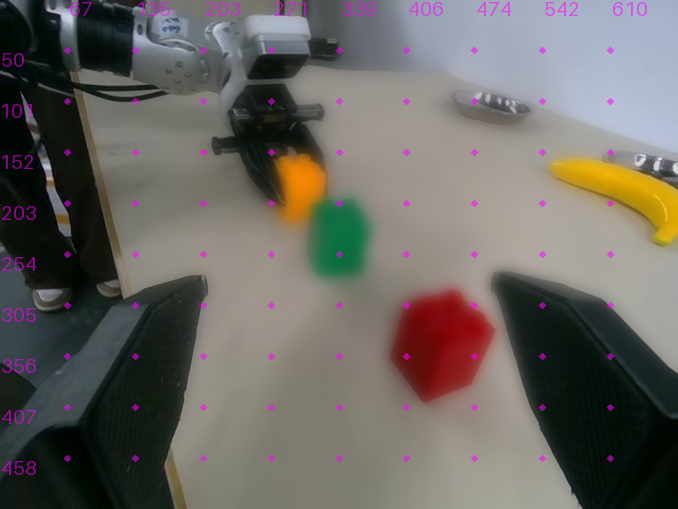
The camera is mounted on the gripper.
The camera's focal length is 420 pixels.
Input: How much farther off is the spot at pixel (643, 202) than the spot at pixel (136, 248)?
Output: ~0.154 m
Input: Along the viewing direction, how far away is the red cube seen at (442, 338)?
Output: ~0.184 m
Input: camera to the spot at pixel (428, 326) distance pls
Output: ~0.190 m
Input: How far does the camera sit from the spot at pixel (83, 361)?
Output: ~0.061 m
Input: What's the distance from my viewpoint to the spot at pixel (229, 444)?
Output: ~0.169 m
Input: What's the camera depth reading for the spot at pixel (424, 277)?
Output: ~0.288 m
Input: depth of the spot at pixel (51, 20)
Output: ~0.310 m
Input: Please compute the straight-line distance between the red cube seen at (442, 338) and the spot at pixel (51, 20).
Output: ~0.354 m
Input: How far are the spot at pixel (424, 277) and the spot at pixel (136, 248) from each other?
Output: ~0.193 m
